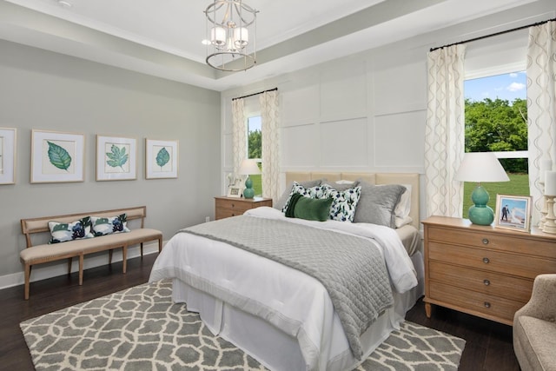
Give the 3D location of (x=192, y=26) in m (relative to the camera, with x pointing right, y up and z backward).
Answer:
(-1.01, 1.88, -3.46)

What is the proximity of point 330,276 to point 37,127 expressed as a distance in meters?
3.81

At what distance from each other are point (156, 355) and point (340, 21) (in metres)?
3.56

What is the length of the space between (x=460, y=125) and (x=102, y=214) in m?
4.42

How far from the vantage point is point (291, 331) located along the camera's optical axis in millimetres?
1630

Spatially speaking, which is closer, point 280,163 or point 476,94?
point 476,94

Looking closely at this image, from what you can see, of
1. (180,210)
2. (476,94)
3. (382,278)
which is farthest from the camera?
(180,210)

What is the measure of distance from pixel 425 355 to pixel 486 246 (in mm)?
947

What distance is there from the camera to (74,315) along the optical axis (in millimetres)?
2574

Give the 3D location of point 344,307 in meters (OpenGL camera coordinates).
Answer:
(0.37, -0.67, -1.61)

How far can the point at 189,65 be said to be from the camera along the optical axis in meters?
4.39

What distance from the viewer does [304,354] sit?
1.48m

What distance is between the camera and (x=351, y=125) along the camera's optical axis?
370 cm

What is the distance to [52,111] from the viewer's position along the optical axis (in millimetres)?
3561

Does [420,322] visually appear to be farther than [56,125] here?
No

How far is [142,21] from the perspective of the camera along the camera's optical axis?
3348 millimetres

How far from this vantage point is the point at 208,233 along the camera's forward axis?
2.53 metres

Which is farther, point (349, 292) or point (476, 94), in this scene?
point (476, 94)

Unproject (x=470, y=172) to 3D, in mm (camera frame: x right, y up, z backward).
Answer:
(1558, 106, -2365)

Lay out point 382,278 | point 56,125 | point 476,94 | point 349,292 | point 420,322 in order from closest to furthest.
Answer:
point 349,292
point 382,278
point 420,322
point 476,94
point 56,125

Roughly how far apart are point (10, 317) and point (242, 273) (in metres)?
2.25

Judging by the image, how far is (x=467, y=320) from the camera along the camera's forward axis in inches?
98.1

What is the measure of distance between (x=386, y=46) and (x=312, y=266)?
112 inches
